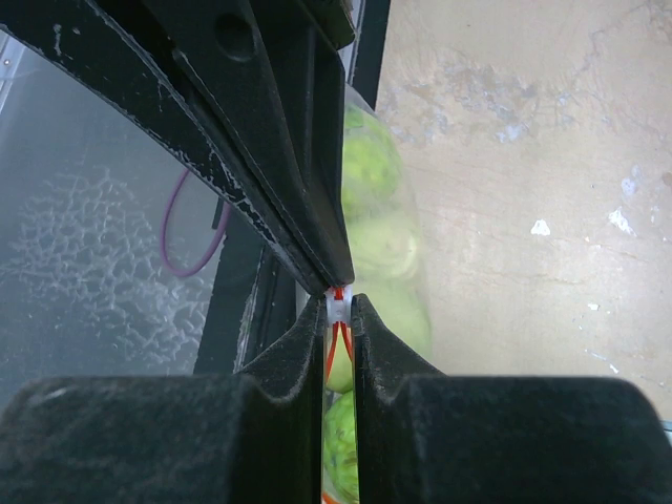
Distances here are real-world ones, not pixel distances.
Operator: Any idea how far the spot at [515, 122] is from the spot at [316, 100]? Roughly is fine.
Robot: 0.36 m.
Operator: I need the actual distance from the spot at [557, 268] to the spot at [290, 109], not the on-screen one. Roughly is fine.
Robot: 0.34 m.
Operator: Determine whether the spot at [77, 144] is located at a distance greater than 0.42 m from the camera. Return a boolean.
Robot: True
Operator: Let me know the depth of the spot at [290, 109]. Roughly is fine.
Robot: 0.12 m.
